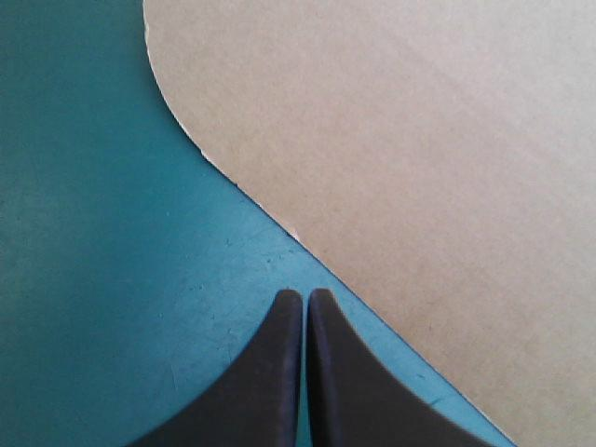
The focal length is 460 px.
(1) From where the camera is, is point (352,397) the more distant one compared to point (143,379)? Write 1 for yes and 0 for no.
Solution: 0
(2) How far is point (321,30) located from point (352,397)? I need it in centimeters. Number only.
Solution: 20.8
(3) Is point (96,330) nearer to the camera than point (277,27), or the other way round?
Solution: point (96,330)
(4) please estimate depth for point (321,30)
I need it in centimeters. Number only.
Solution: 24.2
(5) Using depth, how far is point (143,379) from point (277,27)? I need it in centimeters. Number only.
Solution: 18.1
